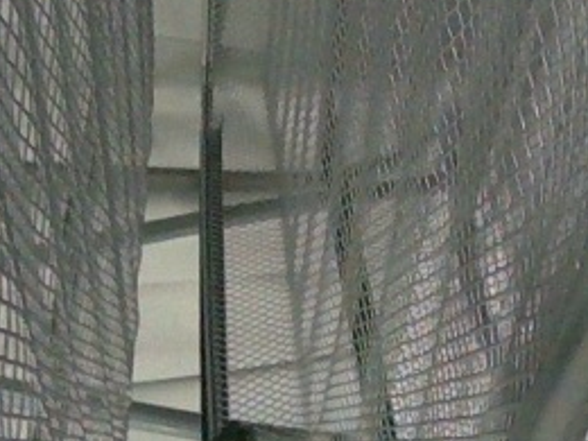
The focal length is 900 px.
Of pixel x=227, y=55 and pixel x=213, y=408, the more remote from the camera is pixel x=227, y=55.
Pixel x=577, y=340 lies at a distance from pixel x=236, y=64 of about 13 in.
From pixel x=202, y=114 to pixel x=213, y=408 it is 8 in.
The picture puts pixel x=202, y=114 at a depth of 16 in.
The range from the camera to pixel x=236, y=64 is 16 in.
In camera coordinates, pixel x=577, y=340 has a depth of 3 in.
